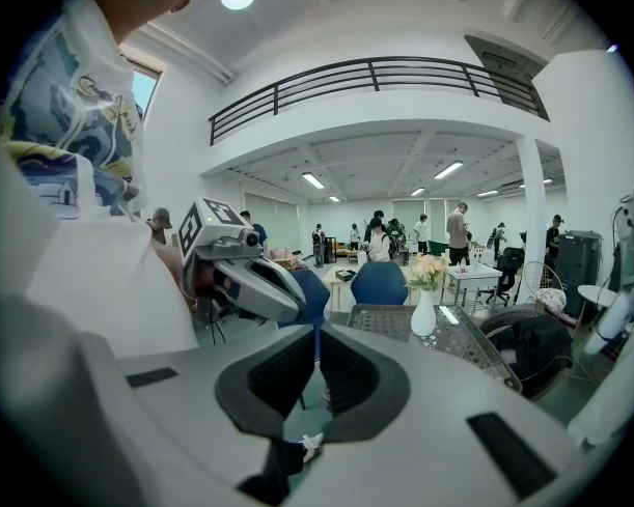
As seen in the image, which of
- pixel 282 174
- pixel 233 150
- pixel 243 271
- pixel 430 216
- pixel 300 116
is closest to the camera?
pixel 243 271

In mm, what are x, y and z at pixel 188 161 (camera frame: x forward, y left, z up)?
(2163, 2381, 1693)

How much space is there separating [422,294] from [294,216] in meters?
5.601

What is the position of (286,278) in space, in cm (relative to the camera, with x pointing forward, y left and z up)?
(17.5, 3.4, -2.8)

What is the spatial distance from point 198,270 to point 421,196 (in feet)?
18.954

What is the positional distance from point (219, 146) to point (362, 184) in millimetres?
3951

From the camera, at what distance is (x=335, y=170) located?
12.370 ft

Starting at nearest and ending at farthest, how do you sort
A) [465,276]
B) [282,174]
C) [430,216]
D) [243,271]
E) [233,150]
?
[243,271] → [465,276] → [233,150] → [282,174] → [430,216]

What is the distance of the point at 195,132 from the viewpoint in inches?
82.68

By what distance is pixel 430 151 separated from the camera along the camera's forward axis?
2367mm

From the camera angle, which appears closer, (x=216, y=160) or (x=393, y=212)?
(x=216, y=160)

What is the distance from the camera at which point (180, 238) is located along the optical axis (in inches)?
6.38

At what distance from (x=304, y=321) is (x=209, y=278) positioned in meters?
1.082

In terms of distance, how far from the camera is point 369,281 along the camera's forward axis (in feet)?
3.816

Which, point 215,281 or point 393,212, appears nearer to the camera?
point 215,281

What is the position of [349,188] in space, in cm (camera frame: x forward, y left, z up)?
(465.0, -100.7, 206.1)

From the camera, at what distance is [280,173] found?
12.234 feet

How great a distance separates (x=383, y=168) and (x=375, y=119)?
94.51 inches

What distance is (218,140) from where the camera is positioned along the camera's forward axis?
243.3 cm

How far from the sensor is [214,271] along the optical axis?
0.154 m

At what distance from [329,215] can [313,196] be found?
0.843 meters

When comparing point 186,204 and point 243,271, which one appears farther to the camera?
point 186,204

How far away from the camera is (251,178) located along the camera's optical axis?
3755 mm
